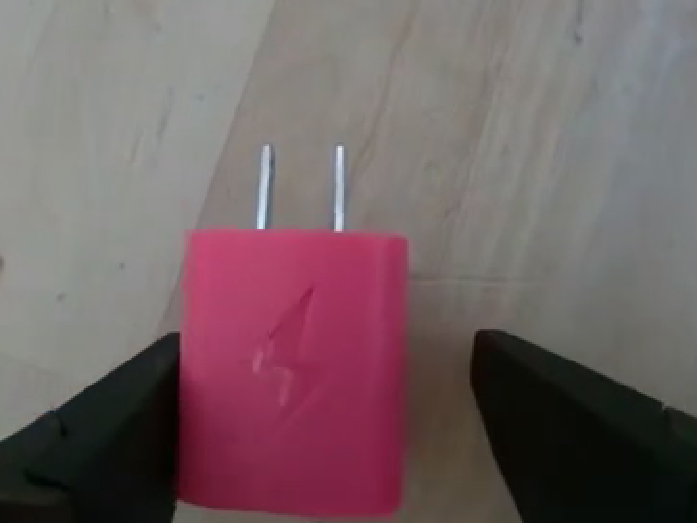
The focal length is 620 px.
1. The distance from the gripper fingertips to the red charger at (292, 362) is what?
2.6 cm.
